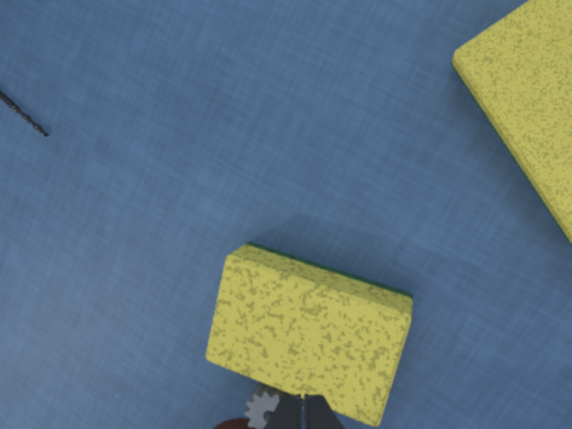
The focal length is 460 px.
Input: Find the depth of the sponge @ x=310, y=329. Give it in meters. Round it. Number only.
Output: 0.24
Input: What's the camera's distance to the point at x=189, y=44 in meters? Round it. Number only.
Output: 0.26
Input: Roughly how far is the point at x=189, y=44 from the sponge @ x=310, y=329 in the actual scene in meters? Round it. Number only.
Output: 0.17
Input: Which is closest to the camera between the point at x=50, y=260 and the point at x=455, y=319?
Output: point at x=455, y=319
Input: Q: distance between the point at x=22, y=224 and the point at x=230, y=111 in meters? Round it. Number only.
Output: 0.17
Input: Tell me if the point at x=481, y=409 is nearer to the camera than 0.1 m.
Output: no
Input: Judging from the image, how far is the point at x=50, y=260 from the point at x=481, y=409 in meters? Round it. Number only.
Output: 0.28
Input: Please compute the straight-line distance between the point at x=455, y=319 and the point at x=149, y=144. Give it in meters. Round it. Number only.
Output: 0.20
